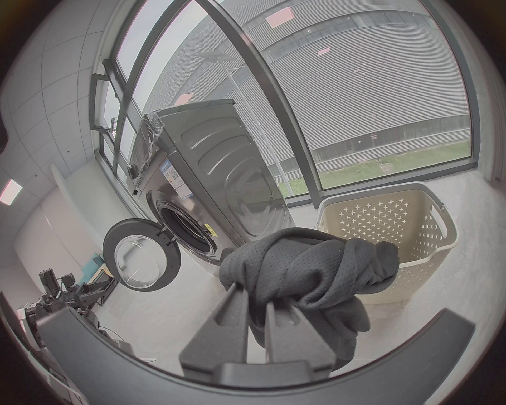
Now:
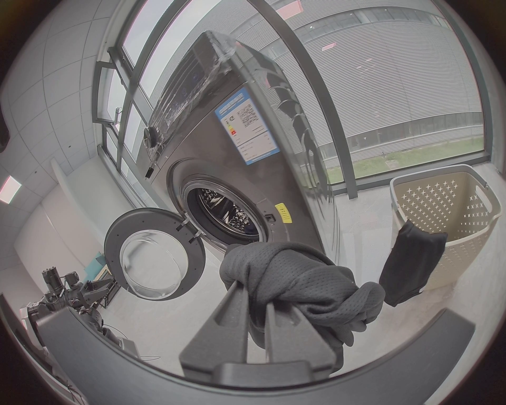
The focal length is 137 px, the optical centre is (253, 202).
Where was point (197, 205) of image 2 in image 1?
[172, 217]
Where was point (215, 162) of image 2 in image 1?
[169, 195]
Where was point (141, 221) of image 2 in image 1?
[130, 228]
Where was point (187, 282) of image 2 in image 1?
[166, 277]
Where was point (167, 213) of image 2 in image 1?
[150, 222]
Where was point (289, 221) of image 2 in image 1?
[215, 235]
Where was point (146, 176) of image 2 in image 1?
[133, 193]
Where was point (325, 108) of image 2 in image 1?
[285, 128]
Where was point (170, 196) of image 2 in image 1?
[151, 209]
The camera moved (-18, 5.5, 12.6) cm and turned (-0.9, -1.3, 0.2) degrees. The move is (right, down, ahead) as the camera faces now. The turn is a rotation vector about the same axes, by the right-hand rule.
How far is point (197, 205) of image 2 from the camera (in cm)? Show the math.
Match in image 1: (172, 217)
Lens distortion: too large to triangulate
Depth ≈ 52.5 cm
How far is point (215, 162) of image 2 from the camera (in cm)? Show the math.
Match in image 1: (169, 195)
Lens distortion: too large to triangulate
Depth ≈ 27.1 cm
